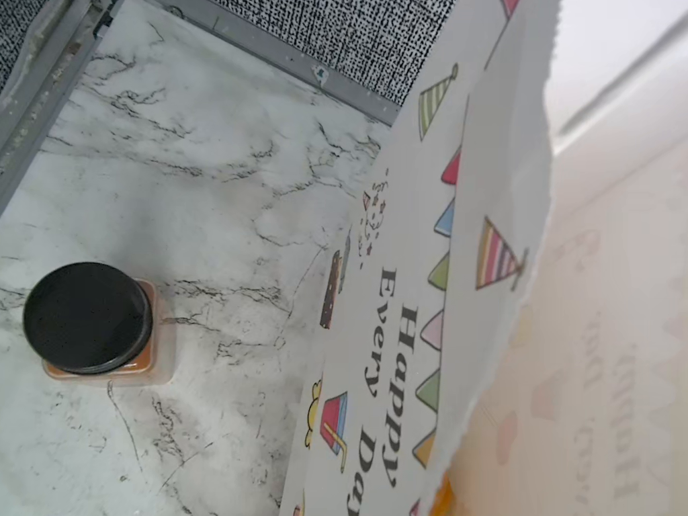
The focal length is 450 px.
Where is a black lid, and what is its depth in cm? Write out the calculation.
Pixel: (89, 322)
Edge pixels: (87, 262), (87, 374)
Size in pixels = 374 − 262 = 112 px
Real size ≈ 4.3 cm
Depth = focal length × real size ÷ size in pixels = 450 × 4.3 ÷ 112 = 17.3 cm
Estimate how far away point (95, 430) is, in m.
0.262
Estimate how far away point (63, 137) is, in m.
0.286
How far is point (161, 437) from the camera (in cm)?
27.2
